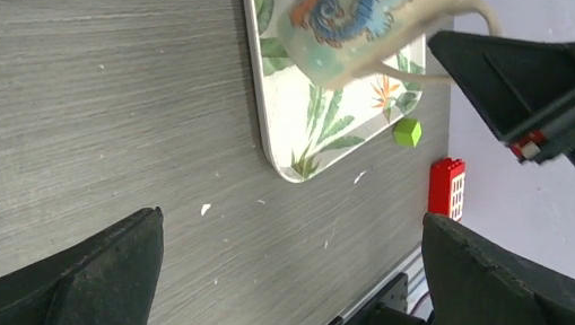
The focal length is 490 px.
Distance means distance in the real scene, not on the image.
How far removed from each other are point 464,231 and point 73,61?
235 mm

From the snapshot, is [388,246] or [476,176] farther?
[476,176]

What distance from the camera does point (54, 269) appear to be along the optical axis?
9.6 centimetres

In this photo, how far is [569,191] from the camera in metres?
0.712

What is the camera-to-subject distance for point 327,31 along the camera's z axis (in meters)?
0.343

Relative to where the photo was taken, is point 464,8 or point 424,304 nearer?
point 464,8

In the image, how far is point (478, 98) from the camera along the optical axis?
295 millimetres

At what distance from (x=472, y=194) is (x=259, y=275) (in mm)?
506

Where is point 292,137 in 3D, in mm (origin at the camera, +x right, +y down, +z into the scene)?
(4, -23, 433)

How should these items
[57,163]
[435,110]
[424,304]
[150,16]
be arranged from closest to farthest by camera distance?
1. [57,163]
2. [150,16]
3. [435,110]
4. [424,304]

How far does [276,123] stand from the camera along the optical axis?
412 mm

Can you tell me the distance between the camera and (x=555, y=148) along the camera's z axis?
0.891ft

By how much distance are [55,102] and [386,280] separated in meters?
0.497

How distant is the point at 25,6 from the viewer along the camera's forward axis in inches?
9.73

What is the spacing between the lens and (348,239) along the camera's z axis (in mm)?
549

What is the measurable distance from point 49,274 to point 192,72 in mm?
261

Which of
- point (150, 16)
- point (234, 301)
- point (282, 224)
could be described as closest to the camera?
point (150, 16)

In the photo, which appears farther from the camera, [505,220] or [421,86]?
[505,220]

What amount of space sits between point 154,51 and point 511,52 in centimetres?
21.9

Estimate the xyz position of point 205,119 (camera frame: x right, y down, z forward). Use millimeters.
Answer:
(-59, -31, 353)

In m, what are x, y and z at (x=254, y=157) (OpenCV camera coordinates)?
(-0.027, -0.004, 0.403)

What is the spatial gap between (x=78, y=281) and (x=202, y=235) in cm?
27.9

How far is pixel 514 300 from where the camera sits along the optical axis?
0.276 ft
